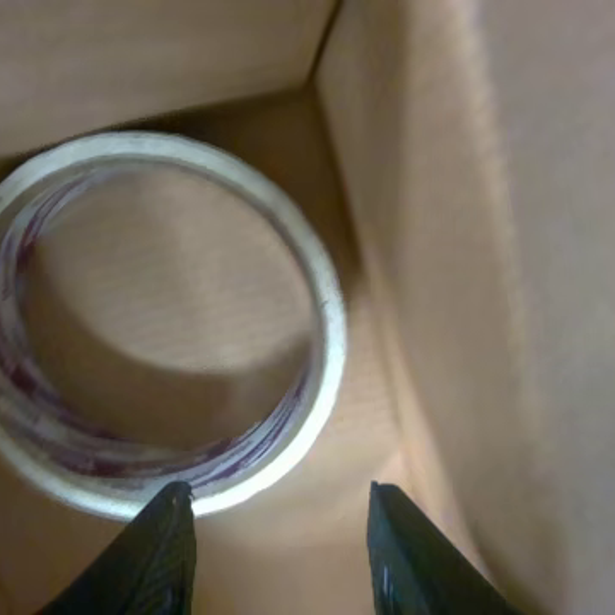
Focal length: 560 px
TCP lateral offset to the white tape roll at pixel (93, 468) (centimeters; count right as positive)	-5
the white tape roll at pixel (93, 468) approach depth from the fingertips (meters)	0.04
